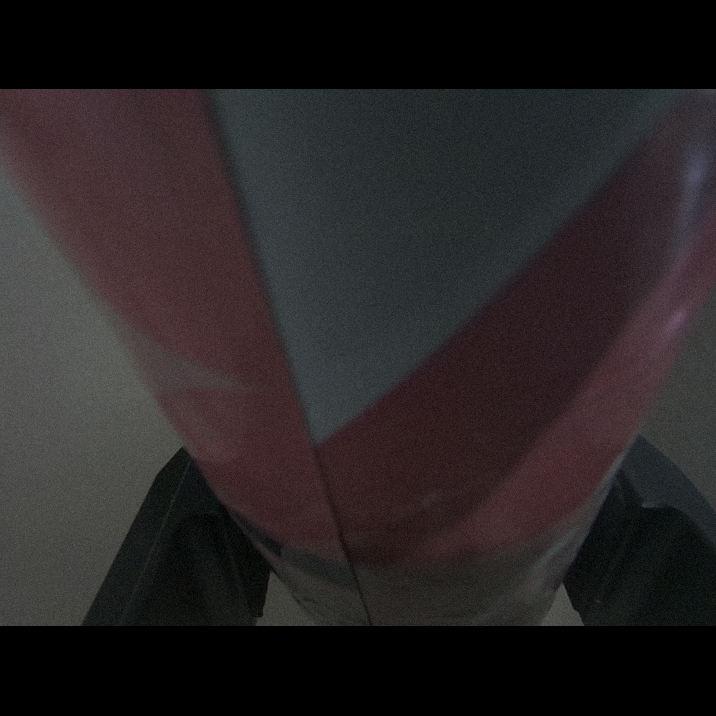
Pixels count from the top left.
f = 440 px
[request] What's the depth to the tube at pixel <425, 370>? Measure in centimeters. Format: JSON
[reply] {"estimate_cm": 5.8}
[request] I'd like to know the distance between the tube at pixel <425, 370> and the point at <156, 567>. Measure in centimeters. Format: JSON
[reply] {"estimate_cm": 4.4}
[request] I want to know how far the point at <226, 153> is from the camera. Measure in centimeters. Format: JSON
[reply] {"estimate_cm": 6.2}
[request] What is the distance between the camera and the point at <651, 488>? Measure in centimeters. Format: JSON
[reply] {"estimate_cm": 6.0}
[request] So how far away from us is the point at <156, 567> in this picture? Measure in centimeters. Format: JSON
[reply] {"estimate_cm": 5.7}
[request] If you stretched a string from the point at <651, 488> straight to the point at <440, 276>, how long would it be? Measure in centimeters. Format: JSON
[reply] {"estimate_cm": 4.2}
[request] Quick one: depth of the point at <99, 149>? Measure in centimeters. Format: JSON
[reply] {"estimate_cm": 7.5}
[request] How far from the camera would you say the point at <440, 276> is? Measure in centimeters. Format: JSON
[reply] {"estimate_cm": 6.1}
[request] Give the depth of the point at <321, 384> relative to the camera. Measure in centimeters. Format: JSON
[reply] {"estimate_cm": 6.1}
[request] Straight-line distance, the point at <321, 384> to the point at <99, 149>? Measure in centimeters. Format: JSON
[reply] {"estimate_cm": 5.8}
